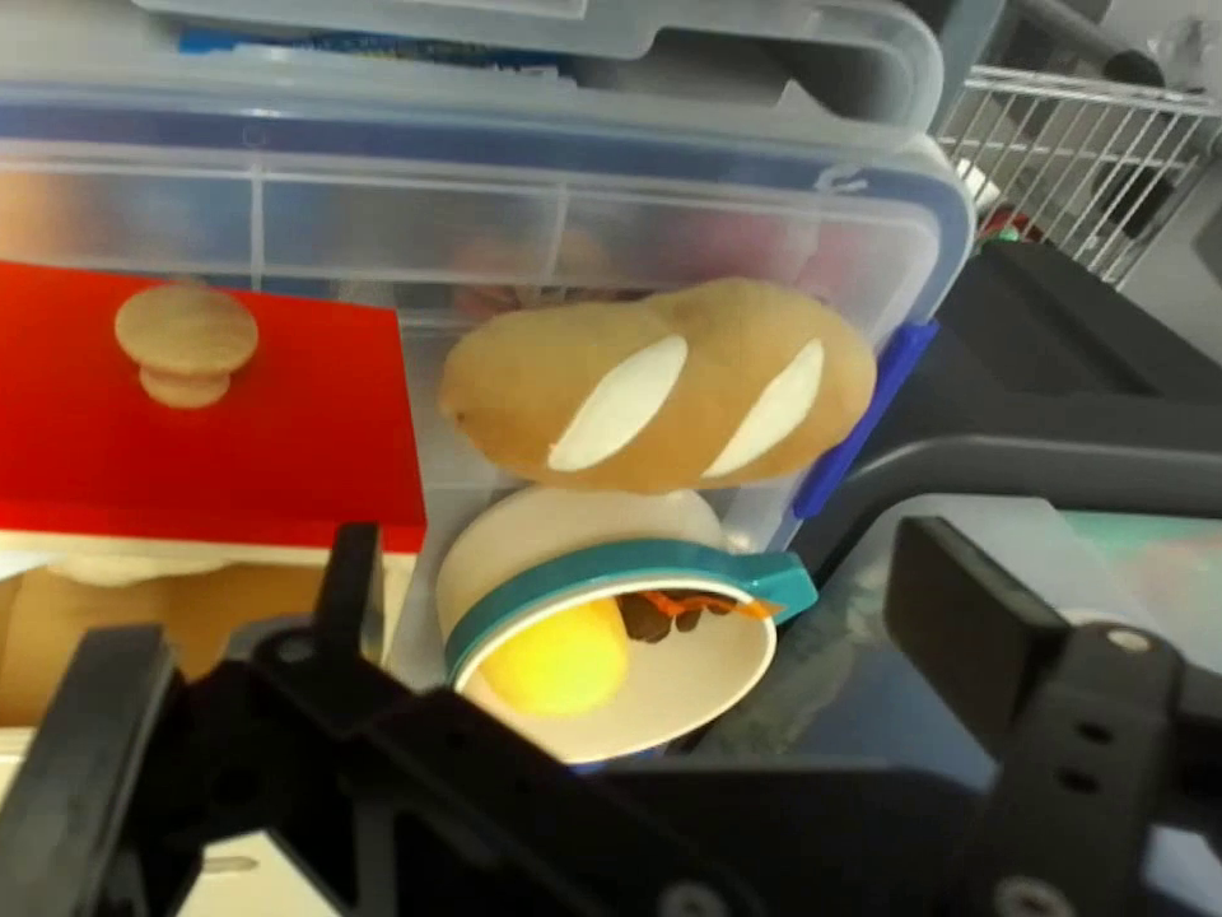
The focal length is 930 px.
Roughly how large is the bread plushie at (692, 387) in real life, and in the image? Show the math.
Actual size ≈ 13.0 cm
Edge pixels: (455, 425), (873, 359)
Apparent size = √((873 - 455)² + (425 - 359)²) = 423 px
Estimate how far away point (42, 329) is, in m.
0.24
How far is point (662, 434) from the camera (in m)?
0.26
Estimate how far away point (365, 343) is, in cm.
26.0
